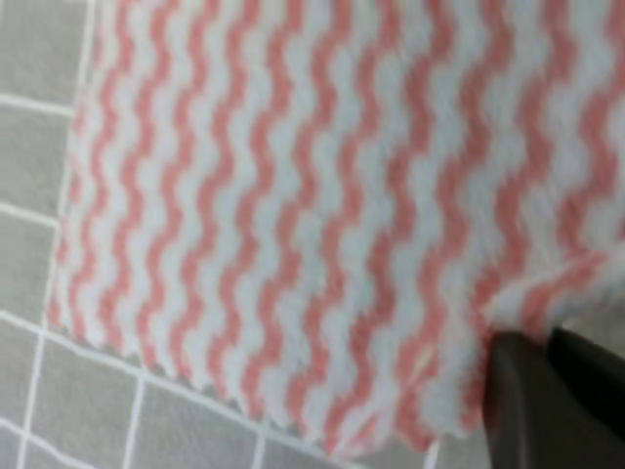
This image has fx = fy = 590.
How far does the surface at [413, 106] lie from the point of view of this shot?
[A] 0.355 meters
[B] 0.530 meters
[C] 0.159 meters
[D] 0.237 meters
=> C
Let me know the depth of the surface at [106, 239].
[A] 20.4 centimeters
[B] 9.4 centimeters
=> A
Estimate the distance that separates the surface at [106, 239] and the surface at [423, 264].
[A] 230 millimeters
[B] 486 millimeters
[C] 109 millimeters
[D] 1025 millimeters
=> C
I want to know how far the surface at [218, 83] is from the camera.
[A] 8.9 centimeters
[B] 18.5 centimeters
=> B
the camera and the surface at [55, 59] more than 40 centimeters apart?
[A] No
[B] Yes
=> A
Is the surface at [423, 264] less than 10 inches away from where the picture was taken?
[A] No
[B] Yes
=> B
